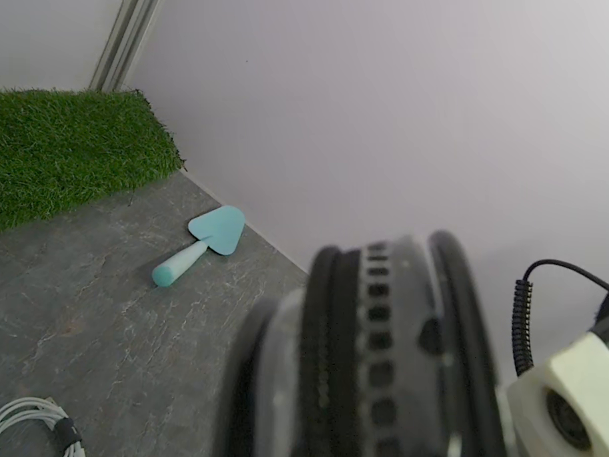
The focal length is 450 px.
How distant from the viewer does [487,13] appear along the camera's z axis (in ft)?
1.931

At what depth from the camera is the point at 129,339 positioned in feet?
1.787

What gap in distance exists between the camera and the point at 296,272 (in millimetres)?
764

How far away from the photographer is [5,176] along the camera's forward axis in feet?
1.803

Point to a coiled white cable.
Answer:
(31, 445)

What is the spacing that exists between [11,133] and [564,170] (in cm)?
73.0

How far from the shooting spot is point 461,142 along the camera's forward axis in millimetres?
659

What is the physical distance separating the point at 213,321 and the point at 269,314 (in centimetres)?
55.7

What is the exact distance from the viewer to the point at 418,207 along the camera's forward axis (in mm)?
719

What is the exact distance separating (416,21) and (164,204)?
0.451m

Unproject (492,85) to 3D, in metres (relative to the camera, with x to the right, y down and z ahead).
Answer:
(0.281, -0.200, 0.616)

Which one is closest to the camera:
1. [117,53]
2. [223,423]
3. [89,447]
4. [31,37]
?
[223,423]

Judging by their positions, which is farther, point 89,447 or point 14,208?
point 14,208

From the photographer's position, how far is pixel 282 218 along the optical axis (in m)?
0.814

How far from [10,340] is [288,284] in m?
0.344

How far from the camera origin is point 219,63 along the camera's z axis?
0.772 meters

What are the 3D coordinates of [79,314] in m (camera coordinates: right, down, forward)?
(-0.224, 0.081, 0.538)

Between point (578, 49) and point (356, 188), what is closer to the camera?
point (578, 49)
